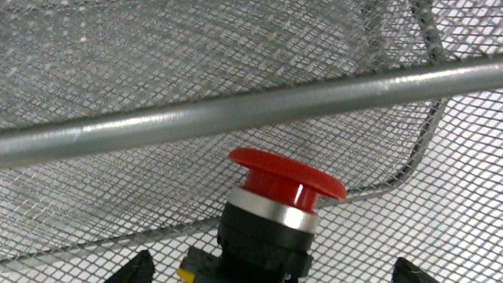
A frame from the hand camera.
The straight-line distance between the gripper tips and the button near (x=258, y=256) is 11 mm.
